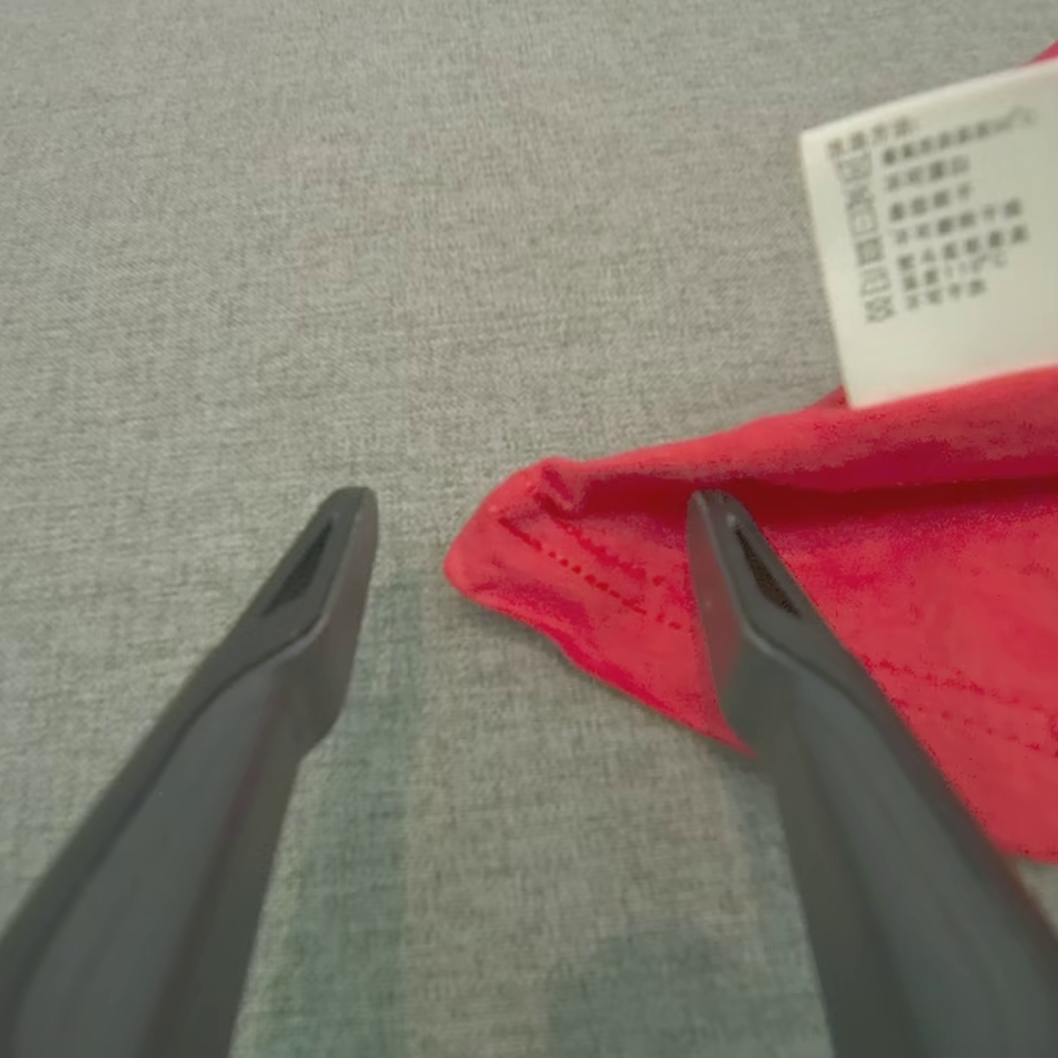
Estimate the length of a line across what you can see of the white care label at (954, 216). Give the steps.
Physical size: about 3.2 cm
Endpoints: (929, 92), (986, 376)
Apparent size = sqrt((986 - 929)^2 + (376 - 92)^2) = 290 px
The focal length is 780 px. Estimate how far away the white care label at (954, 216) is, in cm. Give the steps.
Distance from the camera = focal length * physical size / apparent size = 780 * 3.2 / 290 = 8.6 cm
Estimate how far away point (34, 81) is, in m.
0.20
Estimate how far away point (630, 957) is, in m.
0.10
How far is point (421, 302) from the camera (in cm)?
14.8
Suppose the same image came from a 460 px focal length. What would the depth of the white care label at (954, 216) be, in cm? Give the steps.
Distance from the camera = focal length * physical size / apparent size = 460 * 3.2 / 290 = 5.1 cm
